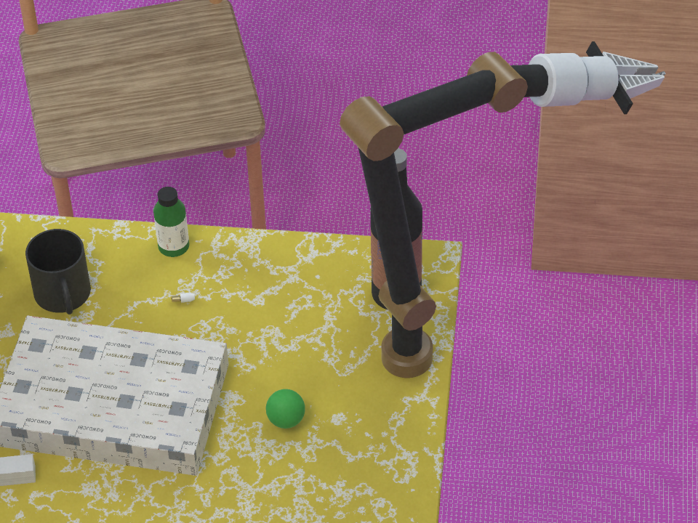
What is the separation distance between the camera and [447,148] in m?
4.772

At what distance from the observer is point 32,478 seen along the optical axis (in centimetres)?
305.5

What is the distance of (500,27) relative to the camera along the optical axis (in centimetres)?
502.0

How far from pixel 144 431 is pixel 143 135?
122.9 centimetres

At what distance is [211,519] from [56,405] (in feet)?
0.929

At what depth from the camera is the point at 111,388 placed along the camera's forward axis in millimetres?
3104

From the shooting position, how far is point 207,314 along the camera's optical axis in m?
3.257

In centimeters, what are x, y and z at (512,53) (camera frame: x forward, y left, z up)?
(496.4, -37.7, 47.9)

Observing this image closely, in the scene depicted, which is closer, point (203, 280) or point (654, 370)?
point (203, 280)

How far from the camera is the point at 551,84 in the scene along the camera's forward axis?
2953 mm

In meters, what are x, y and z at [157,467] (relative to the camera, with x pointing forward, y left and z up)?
(3.068, 0.272, -0.293)

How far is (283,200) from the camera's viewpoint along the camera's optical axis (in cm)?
468.1

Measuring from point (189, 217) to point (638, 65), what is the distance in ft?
5.818

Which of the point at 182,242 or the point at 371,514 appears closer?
the point at 371,514

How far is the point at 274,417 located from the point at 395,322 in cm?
22.0

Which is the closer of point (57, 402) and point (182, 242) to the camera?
point (57, 402)

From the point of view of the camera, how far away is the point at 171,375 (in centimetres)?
311.7

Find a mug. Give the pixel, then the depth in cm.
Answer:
(58,270), 331.5 cm

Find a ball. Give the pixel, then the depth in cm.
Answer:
[285, 408], 307.7 cm
